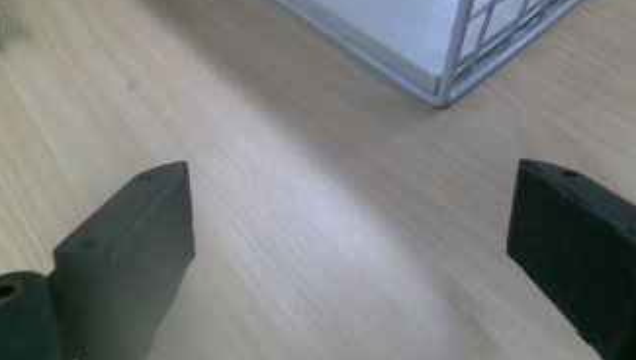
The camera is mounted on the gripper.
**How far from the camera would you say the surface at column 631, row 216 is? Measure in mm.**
73

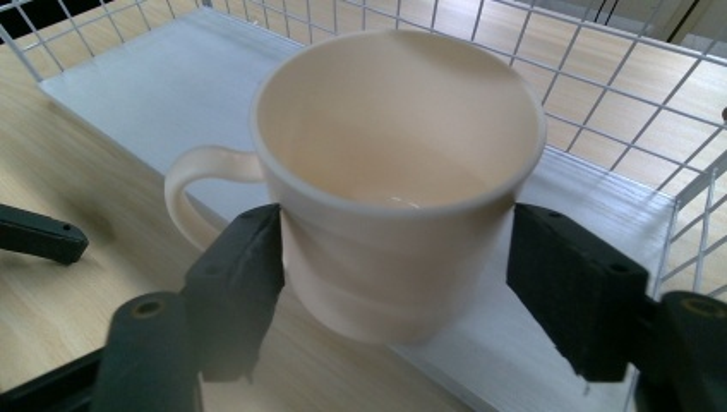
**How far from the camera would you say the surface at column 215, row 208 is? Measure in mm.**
199

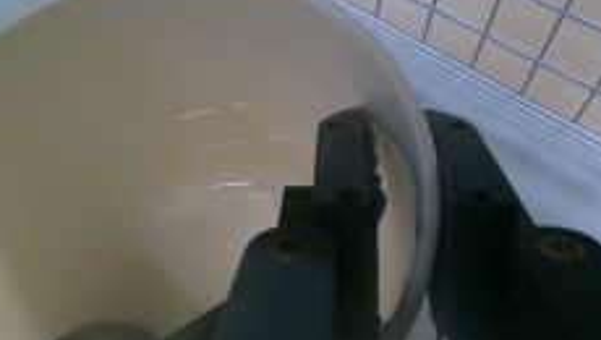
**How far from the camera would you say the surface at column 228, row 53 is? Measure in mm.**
149

